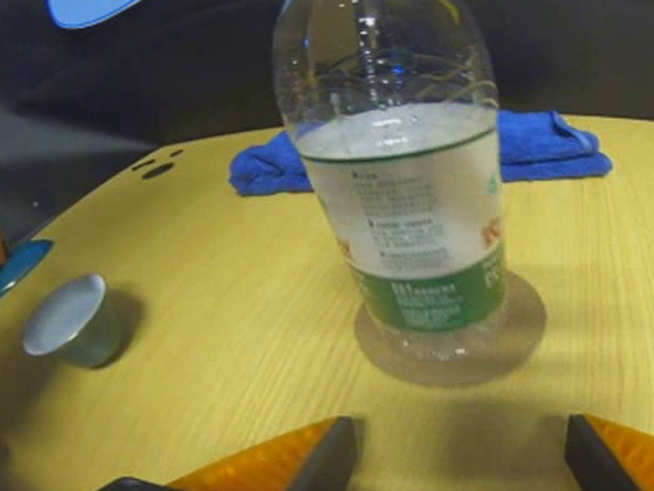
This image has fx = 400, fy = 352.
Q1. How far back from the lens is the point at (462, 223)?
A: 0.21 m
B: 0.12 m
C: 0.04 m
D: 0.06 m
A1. B

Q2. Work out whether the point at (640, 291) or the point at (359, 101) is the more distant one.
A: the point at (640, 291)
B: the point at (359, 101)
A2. A

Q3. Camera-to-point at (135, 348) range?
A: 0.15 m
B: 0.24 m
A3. B

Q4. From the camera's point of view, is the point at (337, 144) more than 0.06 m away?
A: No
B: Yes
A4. B

